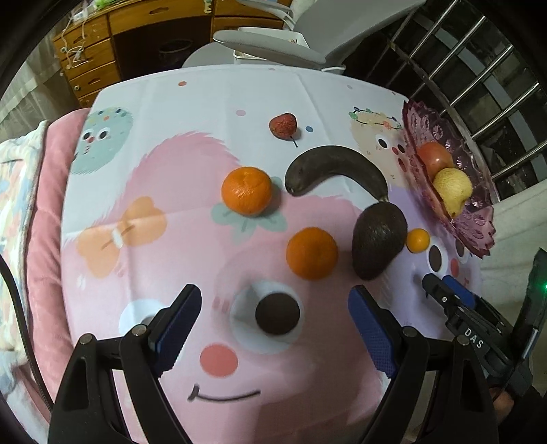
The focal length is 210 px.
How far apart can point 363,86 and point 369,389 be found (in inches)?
19.82

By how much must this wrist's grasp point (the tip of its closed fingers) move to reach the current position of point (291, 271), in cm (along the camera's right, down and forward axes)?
(1.8, 0.1, 6.1)

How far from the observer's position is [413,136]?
0.872 ft

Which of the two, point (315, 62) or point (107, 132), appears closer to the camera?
point (107, 132)

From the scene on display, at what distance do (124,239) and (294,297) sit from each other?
0.171 meters

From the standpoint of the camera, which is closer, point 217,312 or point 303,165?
point 217,312

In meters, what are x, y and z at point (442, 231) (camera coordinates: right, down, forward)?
(0.277, -0.001, 0.259)

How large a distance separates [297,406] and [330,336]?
3.25 inches

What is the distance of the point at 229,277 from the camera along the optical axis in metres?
0.179

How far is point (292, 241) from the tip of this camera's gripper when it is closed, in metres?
0.054

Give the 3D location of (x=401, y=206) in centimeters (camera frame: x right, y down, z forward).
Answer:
(17.6, -3.5, 24.6)

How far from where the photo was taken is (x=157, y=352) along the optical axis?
0.063 metres

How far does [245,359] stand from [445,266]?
30.9 cm

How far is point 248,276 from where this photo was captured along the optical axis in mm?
182

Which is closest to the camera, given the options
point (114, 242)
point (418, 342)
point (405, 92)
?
point (418, 342)

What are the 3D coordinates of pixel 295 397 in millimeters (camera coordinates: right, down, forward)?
(22, 162, 158)

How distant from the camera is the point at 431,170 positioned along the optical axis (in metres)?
0.227

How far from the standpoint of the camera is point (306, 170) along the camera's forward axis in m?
0.199

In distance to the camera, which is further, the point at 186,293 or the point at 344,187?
the point at 344,187

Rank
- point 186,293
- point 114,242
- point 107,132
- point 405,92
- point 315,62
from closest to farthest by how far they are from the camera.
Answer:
1. point 186,293
2. point 114,242
3. point 107,132
4. point 315,62
5. point 405,92

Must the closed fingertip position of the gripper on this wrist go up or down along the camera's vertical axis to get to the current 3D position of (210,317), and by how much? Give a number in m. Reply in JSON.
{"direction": "down", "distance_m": 0.039}

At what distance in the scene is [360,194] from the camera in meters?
0.233

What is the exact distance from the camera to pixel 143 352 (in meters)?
0.059

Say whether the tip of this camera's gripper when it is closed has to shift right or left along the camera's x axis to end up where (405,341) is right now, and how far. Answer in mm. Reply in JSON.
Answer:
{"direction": "right", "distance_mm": 55}

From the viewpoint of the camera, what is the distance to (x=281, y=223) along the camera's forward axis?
20.2 cm

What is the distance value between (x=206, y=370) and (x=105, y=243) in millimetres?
154

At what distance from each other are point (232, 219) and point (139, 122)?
7.09 inches
